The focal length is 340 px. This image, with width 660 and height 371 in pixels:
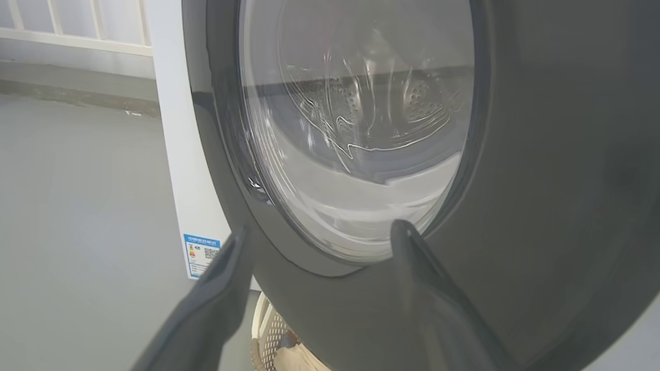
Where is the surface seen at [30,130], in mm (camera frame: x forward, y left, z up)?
(1186, 1056, 196)

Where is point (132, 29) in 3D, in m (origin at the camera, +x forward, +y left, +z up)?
(1.384, 0.799, 0.631)

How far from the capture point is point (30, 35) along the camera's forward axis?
4.661 feet

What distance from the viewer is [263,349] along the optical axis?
1.512 ft

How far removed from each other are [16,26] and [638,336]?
236.0cm

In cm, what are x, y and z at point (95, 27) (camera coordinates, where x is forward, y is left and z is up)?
(138.9, 95.9, 64.9)

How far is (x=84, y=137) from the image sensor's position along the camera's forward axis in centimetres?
118.5

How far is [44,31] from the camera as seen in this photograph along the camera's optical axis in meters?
1.418

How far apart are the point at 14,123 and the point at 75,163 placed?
43.6 centimetres

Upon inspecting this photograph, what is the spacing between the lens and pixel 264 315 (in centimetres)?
48.2

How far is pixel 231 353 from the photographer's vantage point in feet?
1.872

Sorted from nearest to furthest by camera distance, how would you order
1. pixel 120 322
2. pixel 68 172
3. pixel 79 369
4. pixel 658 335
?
pixel 79 369
pixel 120 322
pixel 658 335
pixel 68 172

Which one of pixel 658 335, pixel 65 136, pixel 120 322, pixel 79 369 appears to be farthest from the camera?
pixel 65 136

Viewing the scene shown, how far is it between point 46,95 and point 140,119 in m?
0.454

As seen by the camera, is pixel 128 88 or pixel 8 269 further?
pixel 128 88

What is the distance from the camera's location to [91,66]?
1579 millimetres

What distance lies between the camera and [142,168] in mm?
1049

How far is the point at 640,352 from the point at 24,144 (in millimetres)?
1774

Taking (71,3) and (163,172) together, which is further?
(71,3)

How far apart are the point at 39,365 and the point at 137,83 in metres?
1.316

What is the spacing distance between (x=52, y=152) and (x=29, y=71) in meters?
0.764

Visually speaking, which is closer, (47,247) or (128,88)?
(47,247)

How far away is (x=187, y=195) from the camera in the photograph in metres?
0.568
